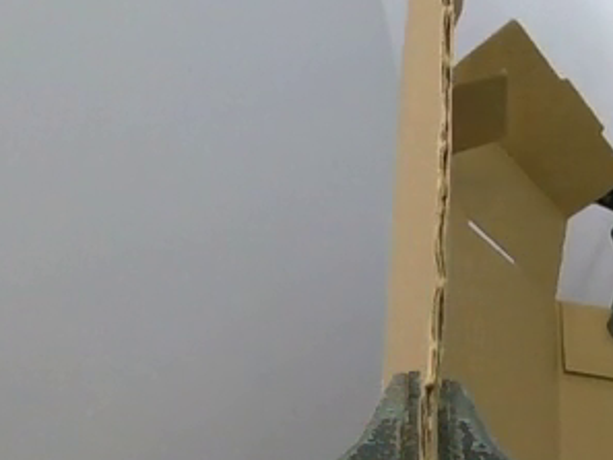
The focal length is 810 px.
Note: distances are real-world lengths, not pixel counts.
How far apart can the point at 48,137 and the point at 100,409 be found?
23.9 centimetres

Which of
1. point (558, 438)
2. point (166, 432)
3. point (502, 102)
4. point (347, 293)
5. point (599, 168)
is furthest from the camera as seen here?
point (347, 293)

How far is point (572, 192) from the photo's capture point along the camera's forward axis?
0.572 m

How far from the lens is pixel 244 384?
0.868m

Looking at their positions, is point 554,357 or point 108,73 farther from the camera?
point 108,73

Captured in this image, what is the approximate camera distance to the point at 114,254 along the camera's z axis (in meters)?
0.749

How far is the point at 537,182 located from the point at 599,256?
44.4cm

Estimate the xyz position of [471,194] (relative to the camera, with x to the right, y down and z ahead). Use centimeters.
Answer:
(10.3, -2.2, 49.9)

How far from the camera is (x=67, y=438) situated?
0.722m

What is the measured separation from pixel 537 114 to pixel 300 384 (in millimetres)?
517

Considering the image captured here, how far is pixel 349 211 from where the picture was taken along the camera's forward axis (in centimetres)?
97.6

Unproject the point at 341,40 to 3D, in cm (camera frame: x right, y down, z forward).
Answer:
(4.3, -21.6, 94.9)

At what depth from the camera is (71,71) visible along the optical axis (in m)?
0.715

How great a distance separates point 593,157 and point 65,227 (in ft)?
1.427

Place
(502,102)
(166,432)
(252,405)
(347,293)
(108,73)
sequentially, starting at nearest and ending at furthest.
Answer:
(502,102) < (108,73) < (166,432) < (252,405) < (347,293)

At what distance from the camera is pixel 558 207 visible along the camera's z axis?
578mm

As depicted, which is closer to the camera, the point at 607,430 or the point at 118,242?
the point at 607,430

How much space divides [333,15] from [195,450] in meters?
0.498

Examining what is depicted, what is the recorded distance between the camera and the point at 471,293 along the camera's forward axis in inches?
18.44

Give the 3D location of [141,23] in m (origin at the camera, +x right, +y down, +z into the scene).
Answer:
(-0.142, -0.181, 0.761)

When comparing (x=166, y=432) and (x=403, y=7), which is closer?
(x=166, y=432)

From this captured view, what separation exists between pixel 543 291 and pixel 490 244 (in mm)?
80

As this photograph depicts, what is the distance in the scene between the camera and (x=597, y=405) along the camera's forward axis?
0.524 m
